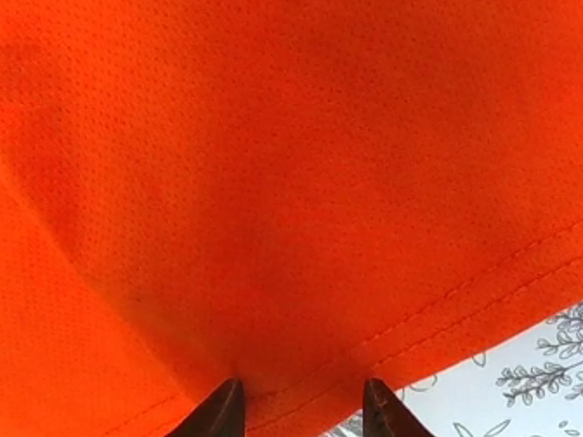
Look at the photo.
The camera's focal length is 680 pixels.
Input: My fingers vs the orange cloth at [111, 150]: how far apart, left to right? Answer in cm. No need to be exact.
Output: Left by 4cm
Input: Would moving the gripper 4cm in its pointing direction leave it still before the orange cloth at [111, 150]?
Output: No
